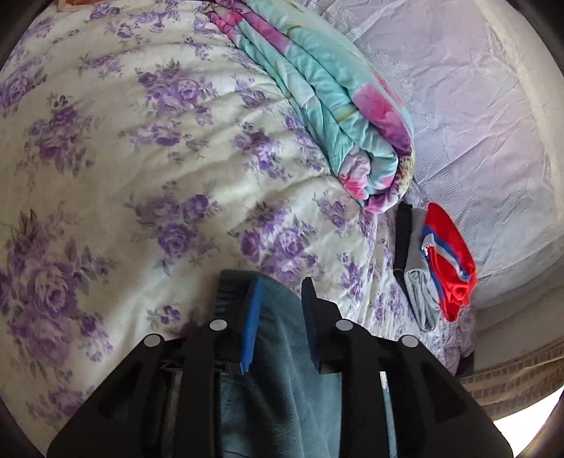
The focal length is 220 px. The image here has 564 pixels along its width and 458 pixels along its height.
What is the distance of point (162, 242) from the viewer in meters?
0.103

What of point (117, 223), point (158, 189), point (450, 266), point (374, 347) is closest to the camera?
point (374, 347)

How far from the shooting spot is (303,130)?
0.240 metres

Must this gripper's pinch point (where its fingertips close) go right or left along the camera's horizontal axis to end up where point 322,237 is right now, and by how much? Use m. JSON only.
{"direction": "right", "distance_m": 0.039}

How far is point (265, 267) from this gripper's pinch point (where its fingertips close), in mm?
20

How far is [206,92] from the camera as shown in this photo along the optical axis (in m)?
0.151

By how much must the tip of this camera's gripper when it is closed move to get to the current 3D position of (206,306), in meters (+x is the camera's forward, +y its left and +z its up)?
(-0.020, 0.040, -0.007)

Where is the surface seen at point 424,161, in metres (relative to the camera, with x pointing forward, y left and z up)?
(0.541, -0.448, 0.218)

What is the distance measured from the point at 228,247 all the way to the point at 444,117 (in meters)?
0.672

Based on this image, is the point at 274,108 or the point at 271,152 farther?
the point at 274,108

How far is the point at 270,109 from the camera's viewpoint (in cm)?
20.6

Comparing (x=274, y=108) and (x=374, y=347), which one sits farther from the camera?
(x=274, y=108)

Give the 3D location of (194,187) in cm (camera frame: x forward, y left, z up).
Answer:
(12.5, 5.3, 2.7)

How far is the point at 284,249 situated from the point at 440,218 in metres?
0.428

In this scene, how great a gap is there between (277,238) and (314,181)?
9.0cm

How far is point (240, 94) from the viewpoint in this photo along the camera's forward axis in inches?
7.09

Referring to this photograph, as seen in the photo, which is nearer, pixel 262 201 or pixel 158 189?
pixel 158 189

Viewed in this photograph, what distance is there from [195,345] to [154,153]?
4.29 inches

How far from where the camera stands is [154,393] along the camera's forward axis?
0.045 metres

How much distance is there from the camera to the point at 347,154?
246mm

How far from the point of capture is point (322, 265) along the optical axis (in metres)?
0.182

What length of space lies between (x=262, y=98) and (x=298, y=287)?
0.195m

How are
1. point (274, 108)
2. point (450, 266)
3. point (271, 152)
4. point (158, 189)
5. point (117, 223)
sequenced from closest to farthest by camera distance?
point (117, 223)
point (158, 189)
point (271, 152)
point (274, 108)
point (450, 266)

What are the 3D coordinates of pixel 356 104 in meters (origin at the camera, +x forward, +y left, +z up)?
(0.222, -0.094, 0.156)

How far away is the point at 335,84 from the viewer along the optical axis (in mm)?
219

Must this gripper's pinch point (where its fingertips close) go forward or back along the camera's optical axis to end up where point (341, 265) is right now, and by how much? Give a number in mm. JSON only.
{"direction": "forward", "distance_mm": 68}

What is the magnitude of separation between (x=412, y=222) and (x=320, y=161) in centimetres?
31.1
